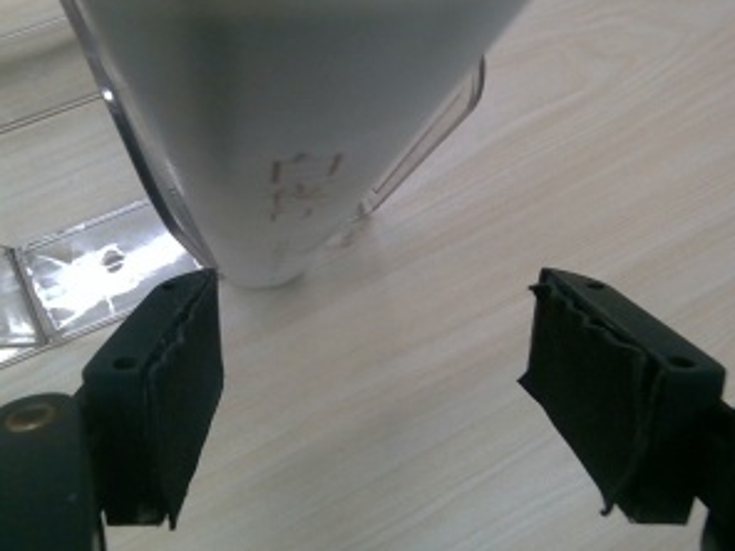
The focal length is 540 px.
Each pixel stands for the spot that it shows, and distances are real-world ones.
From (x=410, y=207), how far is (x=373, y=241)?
2.5cm

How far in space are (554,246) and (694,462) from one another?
211 millimetres

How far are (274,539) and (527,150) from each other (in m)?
0.222

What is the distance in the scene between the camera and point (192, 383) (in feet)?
0.275

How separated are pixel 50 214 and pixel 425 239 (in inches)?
6.78

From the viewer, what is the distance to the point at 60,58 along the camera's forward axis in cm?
23.6

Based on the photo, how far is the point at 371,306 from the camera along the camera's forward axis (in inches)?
10.06

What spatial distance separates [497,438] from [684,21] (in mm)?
243

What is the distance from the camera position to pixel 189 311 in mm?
87

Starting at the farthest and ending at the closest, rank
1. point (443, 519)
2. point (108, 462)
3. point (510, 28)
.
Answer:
point (510, 28), point (443, 519), point (108, 462)

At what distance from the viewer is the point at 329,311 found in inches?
9.90

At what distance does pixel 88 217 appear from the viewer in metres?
0.232

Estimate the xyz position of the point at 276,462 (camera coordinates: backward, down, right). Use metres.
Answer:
(-0.240, 0.085, -0.041)

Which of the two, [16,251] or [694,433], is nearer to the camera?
[694,433]

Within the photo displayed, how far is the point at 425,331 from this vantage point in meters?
0.260

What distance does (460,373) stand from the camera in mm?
262

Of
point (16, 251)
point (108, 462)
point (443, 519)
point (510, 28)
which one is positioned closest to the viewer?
point (108, 462)

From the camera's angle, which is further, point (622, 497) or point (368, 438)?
point (368, 438)

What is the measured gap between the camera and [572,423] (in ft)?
0.303

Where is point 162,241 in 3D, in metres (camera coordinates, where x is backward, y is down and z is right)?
(-0.237, -0.015, -0.093)

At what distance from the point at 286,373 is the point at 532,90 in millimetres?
187

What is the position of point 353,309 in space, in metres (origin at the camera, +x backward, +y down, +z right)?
(-0.254, 0.016, -0.007)
